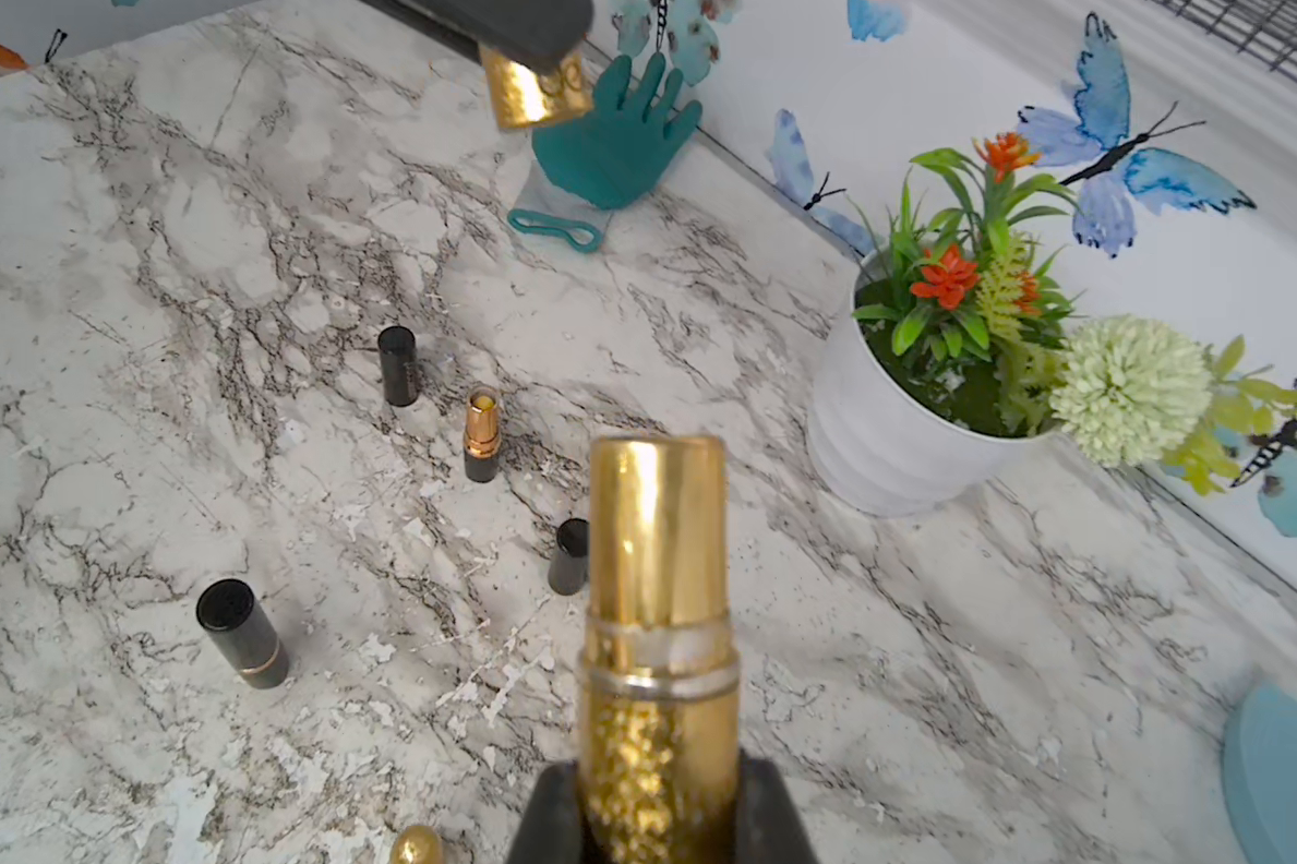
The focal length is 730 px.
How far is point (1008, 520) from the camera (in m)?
0.469
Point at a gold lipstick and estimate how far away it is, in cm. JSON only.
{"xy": [659, 650], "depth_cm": 8.0}
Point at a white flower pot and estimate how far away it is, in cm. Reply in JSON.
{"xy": [891, 455], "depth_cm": 38.1}
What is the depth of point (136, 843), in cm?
29.2
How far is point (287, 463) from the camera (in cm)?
39.1
